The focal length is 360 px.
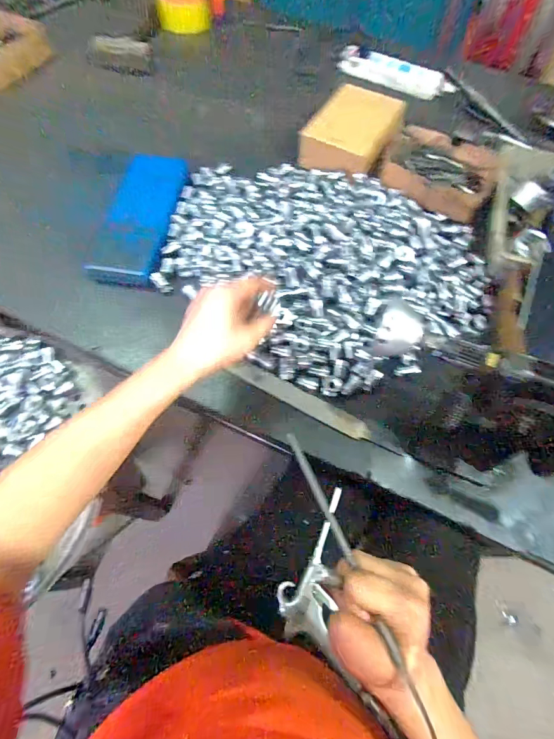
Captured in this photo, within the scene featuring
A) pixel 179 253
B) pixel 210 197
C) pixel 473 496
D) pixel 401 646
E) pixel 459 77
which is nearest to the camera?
pixel 401 646

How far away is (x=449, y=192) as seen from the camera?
59.6cm

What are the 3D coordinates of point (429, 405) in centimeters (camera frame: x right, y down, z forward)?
(18.6, 4.4, 44.1)

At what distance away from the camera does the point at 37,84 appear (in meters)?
0.741

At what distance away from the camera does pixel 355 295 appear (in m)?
0.481

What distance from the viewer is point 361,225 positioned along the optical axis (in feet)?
1.775

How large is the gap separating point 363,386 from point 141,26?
3.436 ft

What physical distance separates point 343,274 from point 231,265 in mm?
154

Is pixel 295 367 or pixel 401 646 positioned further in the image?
pixel 295 367

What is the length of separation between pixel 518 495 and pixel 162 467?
0.405 m

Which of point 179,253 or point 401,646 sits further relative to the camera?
point 179,253

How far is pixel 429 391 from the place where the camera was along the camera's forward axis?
44.7cm

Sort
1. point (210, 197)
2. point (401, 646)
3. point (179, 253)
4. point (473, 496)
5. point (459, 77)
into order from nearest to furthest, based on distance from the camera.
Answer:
point (401, 646) < point (473, 496) < point (179, 253) < point (210, 197) < point (459, 77)

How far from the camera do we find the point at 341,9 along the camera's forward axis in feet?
2.325

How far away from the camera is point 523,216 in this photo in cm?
54.0

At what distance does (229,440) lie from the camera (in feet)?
1.489

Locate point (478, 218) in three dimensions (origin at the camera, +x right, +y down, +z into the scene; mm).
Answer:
(321, -241, 575)

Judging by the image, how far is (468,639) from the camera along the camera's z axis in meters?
0.385

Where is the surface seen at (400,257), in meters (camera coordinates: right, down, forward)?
(0.175, -0.158, 0.509)

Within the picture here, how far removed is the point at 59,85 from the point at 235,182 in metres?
0.535

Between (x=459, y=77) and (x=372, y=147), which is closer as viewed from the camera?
(x=372, y=147)

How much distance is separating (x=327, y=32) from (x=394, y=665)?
3.308 ft

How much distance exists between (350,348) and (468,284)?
0.212 metres
